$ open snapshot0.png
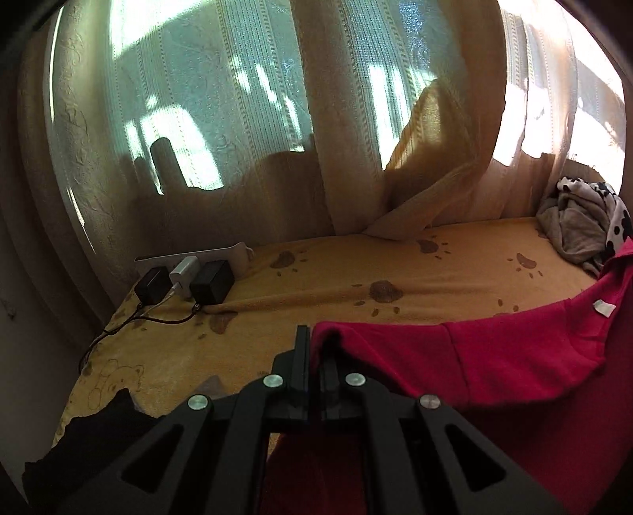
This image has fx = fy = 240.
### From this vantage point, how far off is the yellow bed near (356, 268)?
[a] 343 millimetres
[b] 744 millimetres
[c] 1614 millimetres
[a] 343 millimetres

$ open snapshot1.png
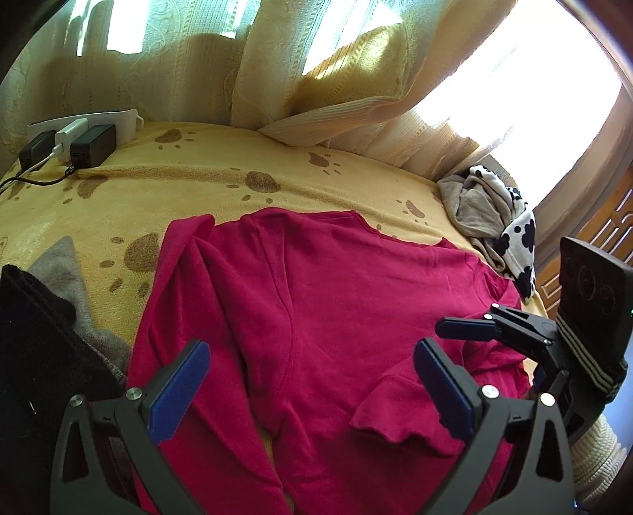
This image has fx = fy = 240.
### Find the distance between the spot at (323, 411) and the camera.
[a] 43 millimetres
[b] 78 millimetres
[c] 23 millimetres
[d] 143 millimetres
[d] 143 millimetres

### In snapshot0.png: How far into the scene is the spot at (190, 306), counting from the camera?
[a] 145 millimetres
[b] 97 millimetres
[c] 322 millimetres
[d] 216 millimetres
[c] 322 millimetres

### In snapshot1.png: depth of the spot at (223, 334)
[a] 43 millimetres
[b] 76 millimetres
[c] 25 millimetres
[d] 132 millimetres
[d] 132 millimetres

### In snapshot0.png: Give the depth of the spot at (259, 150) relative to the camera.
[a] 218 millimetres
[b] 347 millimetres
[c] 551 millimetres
[b] 347 millimetres

